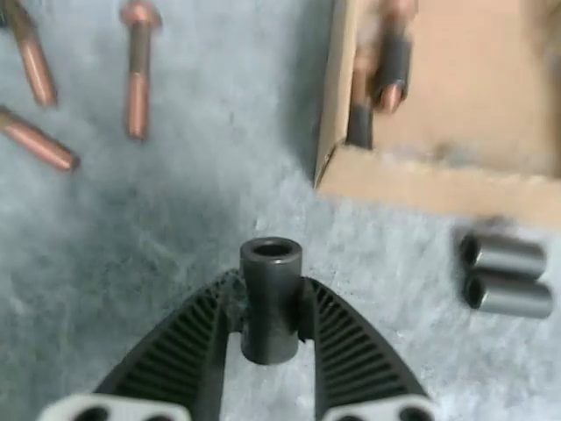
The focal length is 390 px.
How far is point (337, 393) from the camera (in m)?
0.08
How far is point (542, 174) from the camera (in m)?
0.23
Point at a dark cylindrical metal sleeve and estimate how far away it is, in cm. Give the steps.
Position in the image: (271, 263)
Opposite edges: (270, 237), (273, 364)
Size in the image = √((273 − 270)² + (364 − 237)²) = 127 px
Actual size ≈ 3.8 cm
Depth = focal length × actual size ÷ size in the image = 390 × 3.8 ÷ 127 = 11.7 cm
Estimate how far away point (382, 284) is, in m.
0.19
